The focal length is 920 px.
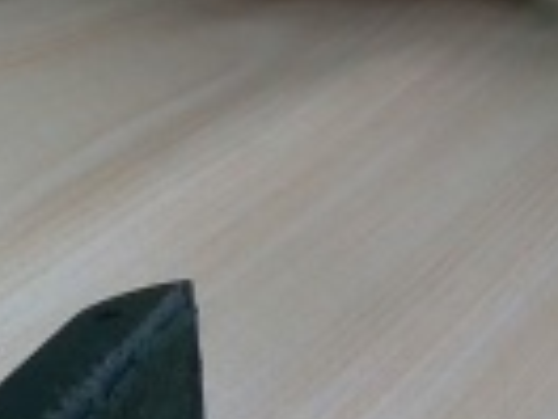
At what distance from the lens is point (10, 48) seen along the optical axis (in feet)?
0.732

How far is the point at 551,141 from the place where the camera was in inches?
8.92

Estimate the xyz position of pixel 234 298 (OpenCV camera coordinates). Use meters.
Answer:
(-0.008, 0.017, 0.180)

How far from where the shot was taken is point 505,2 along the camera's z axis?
27.0cm

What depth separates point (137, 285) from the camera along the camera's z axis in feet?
0.591

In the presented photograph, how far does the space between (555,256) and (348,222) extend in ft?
0.154

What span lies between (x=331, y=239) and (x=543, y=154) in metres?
0.065

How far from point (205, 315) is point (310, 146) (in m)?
0.054

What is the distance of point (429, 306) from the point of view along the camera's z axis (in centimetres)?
18.4

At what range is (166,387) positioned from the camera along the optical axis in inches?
3.58

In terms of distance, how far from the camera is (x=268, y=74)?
9.06 inches

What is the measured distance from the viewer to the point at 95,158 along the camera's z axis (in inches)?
7.94

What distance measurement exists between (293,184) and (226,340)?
0.045m

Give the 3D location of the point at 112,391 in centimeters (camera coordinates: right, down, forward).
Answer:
(-1.3, 1.5, 8.0)

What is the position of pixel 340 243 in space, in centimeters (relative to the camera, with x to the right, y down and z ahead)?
(1.3, 0.7, 19.4)

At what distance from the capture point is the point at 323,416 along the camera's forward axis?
0.163 metres
